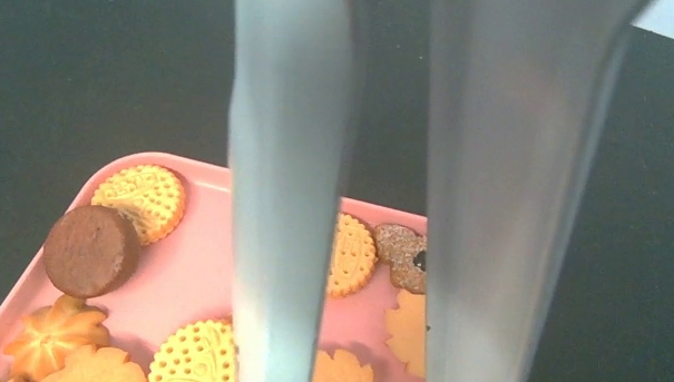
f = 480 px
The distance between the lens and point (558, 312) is 24.8 cm.
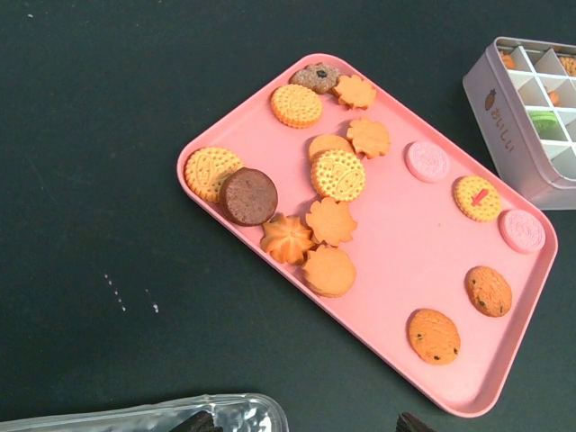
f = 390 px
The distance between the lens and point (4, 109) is 31.3 cm.
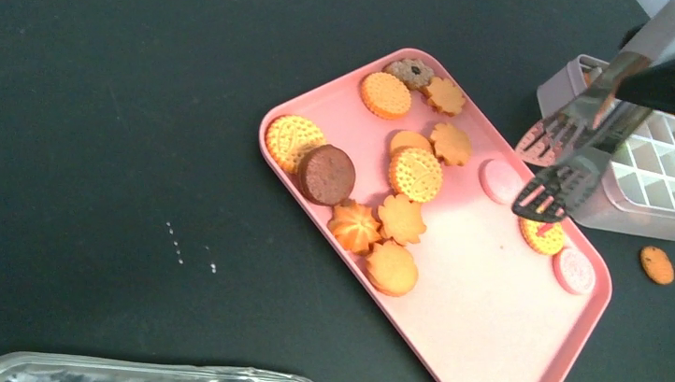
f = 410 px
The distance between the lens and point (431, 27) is 45.2 cm.
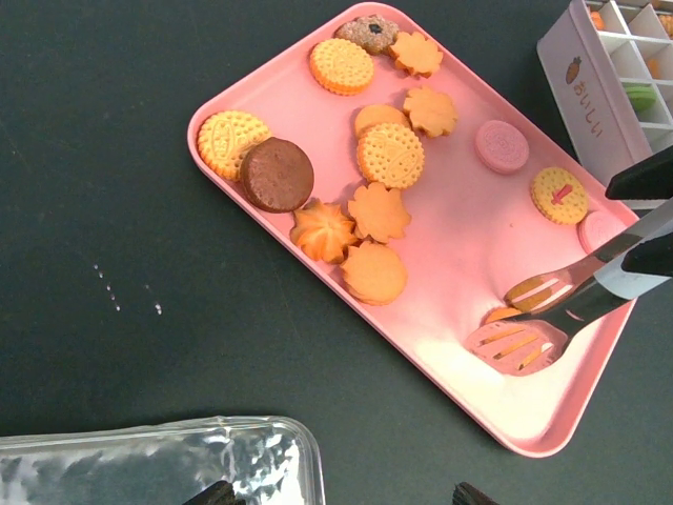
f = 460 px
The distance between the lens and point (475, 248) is 31.5 cm.
